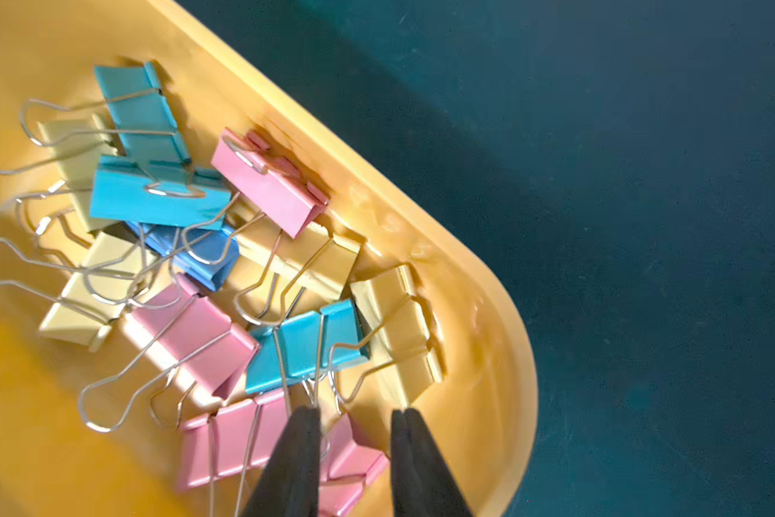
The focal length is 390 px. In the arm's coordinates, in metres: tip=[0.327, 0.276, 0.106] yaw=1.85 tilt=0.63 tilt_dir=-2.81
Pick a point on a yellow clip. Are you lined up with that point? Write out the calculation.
Yellow clip: pixel (387, 303)
Where the gripper would land if lowered vertically: (350, 365)
Gap right in the picture ≈ 0.018 m
Gap up in the picture ≈ 0.025 m
Picture right, in the arm's axes = (cos(yaw), sin(yaw)) = (cos(1.85), sin(1.85)) = (-0.276, 0.961)
Picture up, in the arm's axes = (-sin(yaw), cos(yaw)) = (-0.961, -0.276)
Move = gap right × picture right + gap up × picture up = 0.018 × (-0.276, 0.961) + 0.025 × (-0.961, -0.276) = (-0.029, 0.010) m
Goal = tip + move = (0.327, 0.276) + (-0.029, 0.010) = (0.298, 0.286) m
Distance to move = √((-0.029)² + 0.010²) = 0.031 m
Lined up (within 0.02 m)? 0.031 ≥ 0.02, so no
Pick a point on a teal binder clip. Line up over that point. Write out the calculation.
Teal binder clip: pixel (179, 195)
Where the gripper would land if lowered vertically: (350, 365)
Gap right in the picture ≈ -0.075 m
Gap up in the picture ≈ 0.068 m
Picture right, in the arm's axes = (cos(yaw), sin(yaw)) = (cos(1.85), sin(1.85)) = (-0.276, 0.961)
Picture up, in the arm's axes = (-sin(yaw), cos(yaw)) = (-0.961, -0.276)
Move = gap right × picture right + gap up × picture up = -0.075 × (-0.276, 0.961) + 0.068 × (-0.961, -0.276) = (-0.045, -0.091) m
Goal = tip + move = (0.327, 0.276) + (-0.045, -0.091) = (0.282, 0.185) m
Distance to move = √((-0.045)² + (-0.091)²) = 0.102 m
Lined up before moving (within 0.02 m)? 0.102 ≥ 0.02, so no
